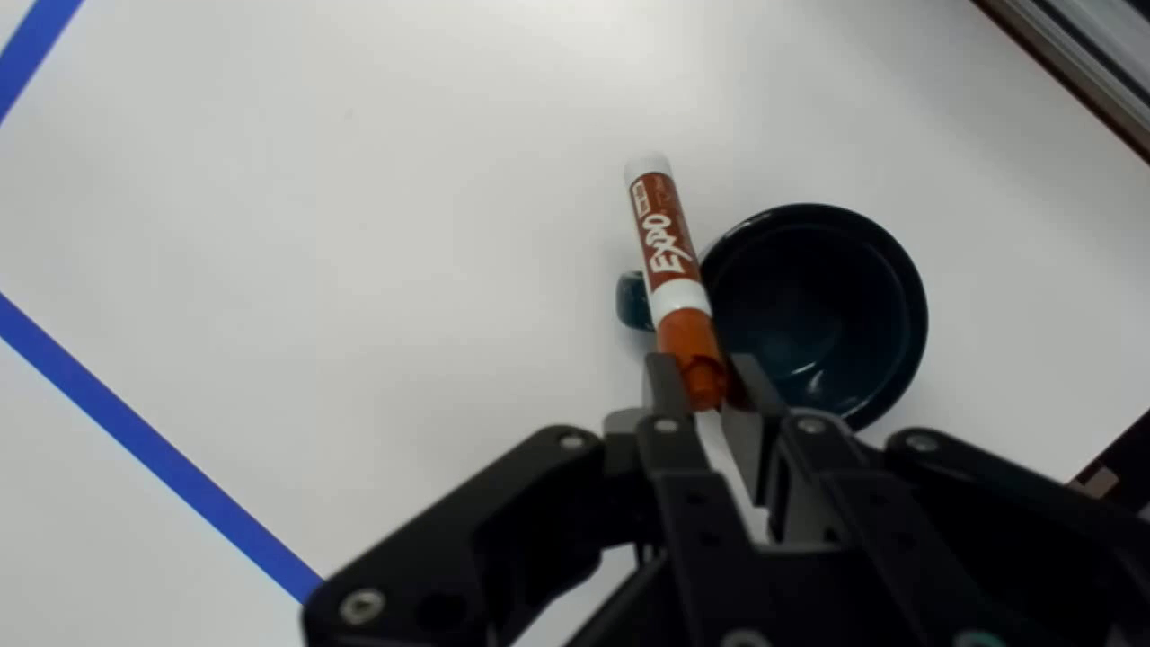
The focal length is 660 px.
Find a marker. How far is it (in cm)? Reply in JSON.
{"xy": [667, 238], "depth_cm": 21.7}
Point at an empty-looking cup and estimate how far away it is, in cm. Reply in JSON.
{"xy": [818, 305], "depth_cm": 35.5}
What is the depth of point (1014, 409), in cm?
36.4
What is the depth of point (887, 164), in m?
0.356
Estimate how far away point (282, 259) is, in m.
0.394
